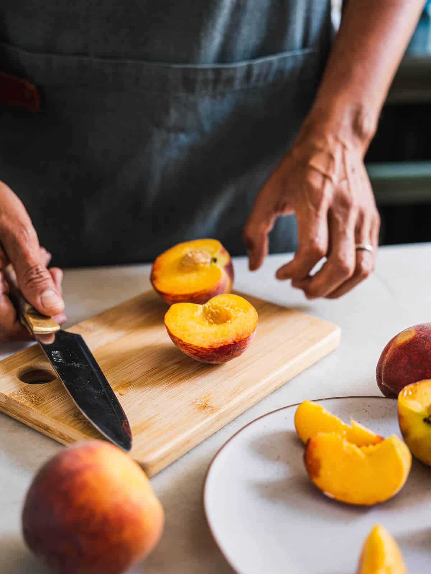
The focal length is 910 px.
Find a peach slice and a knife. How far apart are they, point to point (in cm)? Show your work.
Peach slice: pixel (357, 468), depth ~ 61.2 cm
Knife: pixel (74, 370), depth ~ 73.9 cm
Gap across the image ~ 21.5 cm
Depth gap = 73.9 - 61.2 = 12.7 cm
Total distance = sqrt(gap across the image**2 + depth gap**2) = sqrt(21.5**2 + 12.7**2) = 25.0 cm
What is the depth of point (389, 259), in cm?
100.7
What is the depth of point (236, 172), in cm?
103.7
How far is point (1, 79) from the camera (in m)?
0.931
